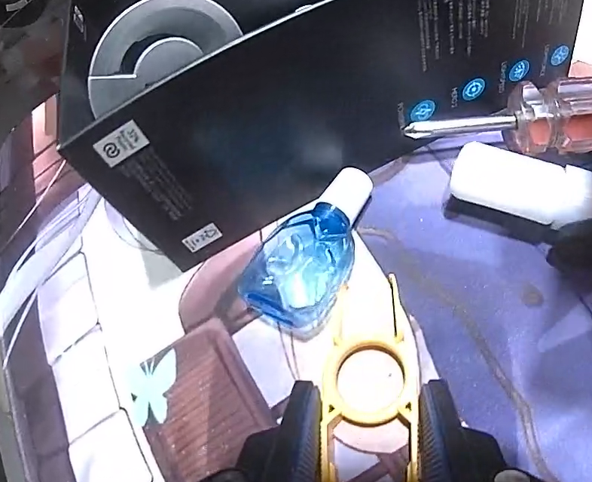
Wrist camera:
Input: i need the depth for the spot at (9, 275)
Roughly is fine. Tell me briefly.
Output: 0.20 m, roughly.
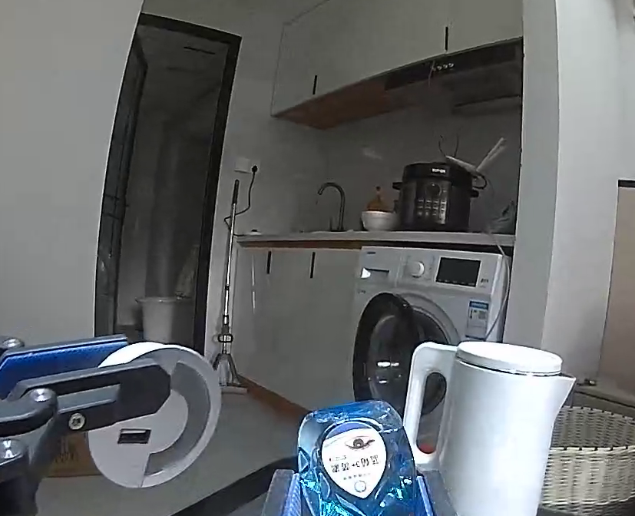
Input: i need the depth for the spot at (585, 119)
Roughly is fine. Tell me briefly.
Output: 1.29 m, roughly.
